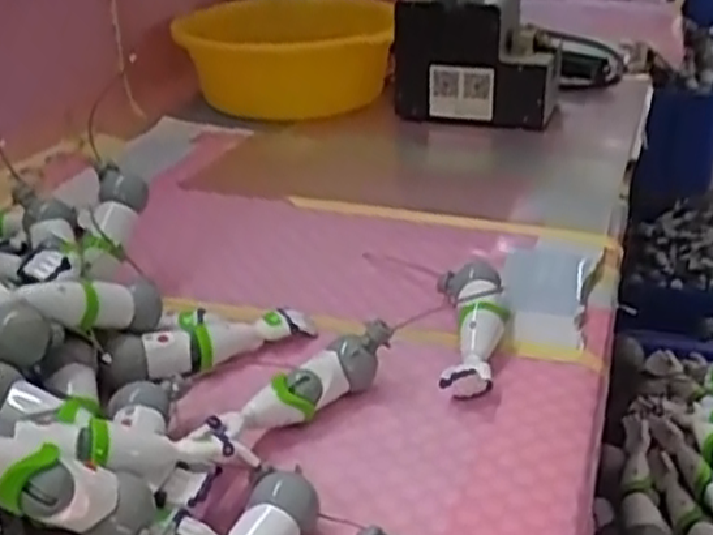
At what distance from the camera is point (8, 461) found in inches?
16.08

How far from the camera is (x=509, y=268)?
2.654 ft

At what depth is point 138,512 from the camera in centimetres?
44.5

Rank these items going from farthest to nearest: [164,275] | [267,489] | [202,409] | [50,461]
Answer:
[164,275] → [202,409] → [267,489] → [50,461]

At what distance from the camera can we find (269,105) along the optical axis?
1314 millimetres

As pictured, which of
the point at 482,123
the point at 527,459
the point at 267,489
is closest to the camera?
the point at 267,489

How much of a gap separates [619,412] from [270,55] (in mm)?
658

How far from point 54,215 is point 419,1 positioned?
0.56m

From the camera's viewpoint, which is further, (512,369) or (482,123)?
(482,123)

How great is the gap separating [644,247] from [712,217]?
0.596ft

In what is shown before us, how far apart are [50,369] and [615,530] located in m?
0.49

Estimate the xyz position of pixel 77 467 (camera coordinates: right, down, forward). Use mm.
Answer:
(-128, 92, 432)

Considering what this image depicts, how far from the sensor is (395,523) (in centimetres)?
50.8

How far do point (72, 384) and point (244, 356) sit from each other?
0.12 metres

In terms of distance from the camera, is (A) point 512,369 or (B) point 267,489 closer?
(B) point 267,489

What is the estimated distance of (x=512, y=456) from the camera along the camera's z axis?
0.55m

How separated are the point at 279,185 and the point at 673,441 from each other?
1.661ft

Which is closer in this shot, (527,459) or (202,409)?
(527,459)

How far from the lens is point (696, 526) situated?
785mm

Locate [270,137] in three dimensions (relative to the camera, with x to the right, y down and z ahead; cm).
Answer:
(-10.2, -15.4, 111.4)

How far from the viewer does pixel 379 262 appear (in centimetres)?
77.8

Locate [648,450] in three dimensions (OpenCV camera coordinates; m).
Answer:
(0.266, 0.167, 0.848)

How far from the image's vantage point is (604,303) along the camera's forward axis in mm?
722
